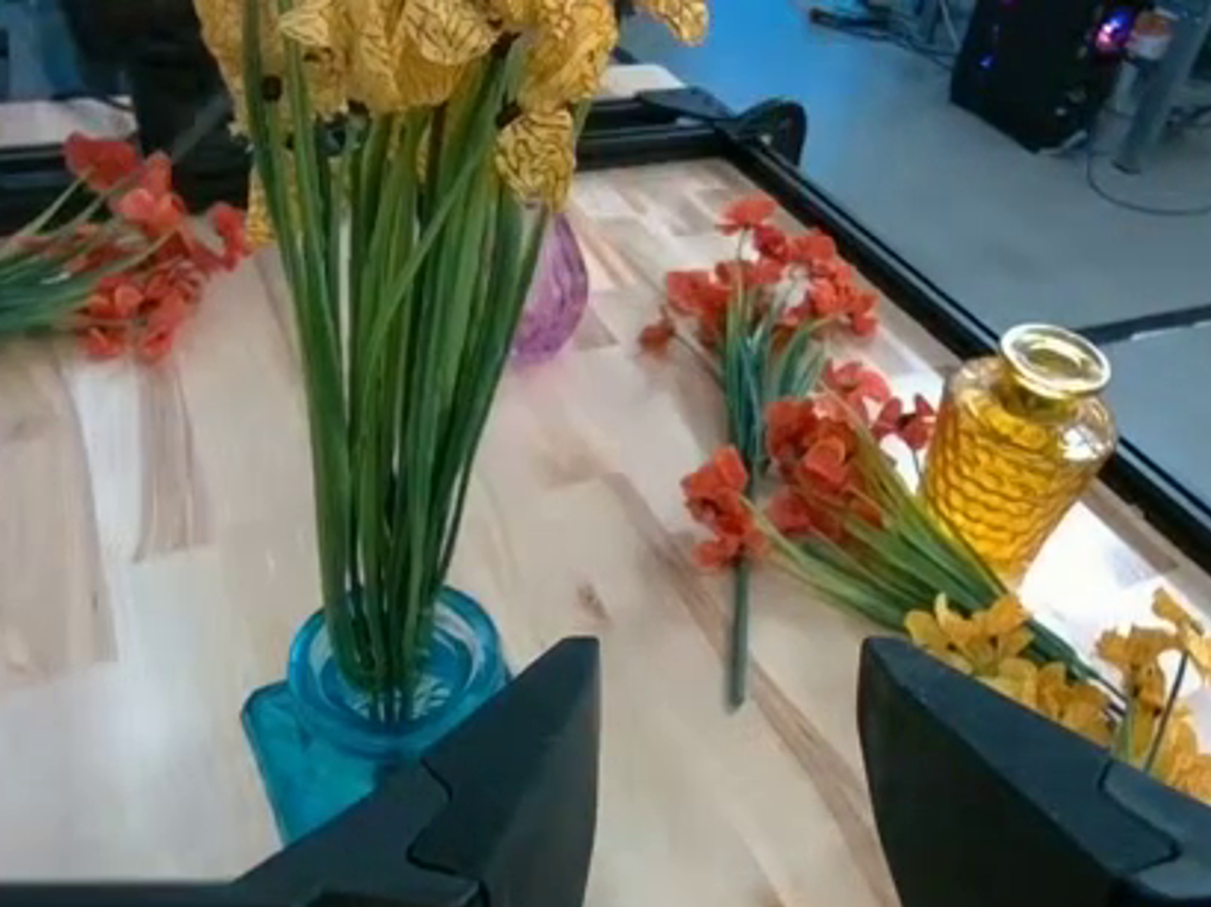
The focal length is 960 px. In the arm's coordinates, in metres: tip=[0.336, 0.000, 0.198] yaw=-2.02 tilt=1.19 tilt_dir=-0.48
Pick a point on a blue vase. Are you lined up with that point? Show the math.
Blue vase: pixel (379, 710)
Spot straight below the gripper: below the image
Gap right in the image ≈ -0.066 m
Gap up in the image ≈ 0.058 m
Image right, in the arm's axes = (cos(yaw), sin(yaw)) = (cos(-2.02), sin(-2.02)) = (-0.434, -0.901)
Image up, in the arm's axes = (-sin(yaw), cos(yaw)) = (0.901, -0.434)
Move = gap right * image right + gap up * image up = -0.066 * (-0.434, -0.901) + 0.058 * (0.901, -0.434) = (0.081, 0.034) m
Goal = tip + move = (0.336, 0.000) + (0.081, 0.034) = (0.417, 0.034) m
Distance to move = sqrt(0.081^2 + 0.034^2) = 0.088 m
Lined up (within 0.02 m)? 0.088 >= 0.02, so no
